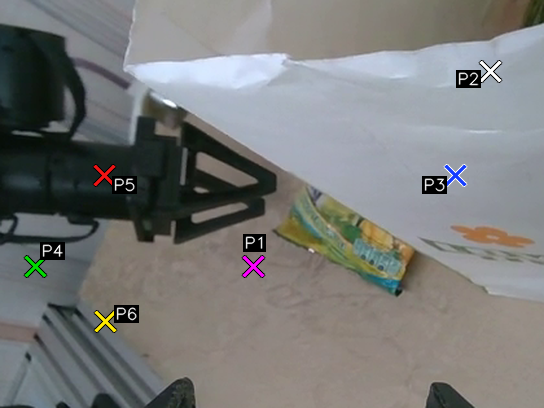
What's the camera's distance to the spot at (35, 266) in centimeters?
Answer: Roughly 71.1 centimeters.
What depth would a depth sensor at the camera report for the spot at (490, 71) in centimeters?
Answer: About 8.3 centimeters.
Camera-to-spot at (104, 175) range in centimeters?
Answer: Looks like 36.2 centimeters.
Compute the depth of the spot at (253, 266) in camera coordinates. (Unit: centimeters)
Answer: About 47.0 centimeters.
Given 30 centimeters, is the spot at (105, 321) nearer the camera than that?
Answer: no
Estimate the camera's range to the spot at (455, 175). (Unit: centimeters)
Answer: 12.4 centimeters or so.
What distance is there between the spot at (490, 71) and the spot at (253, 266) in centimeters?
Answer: Straight line: 39.9 centimeters.
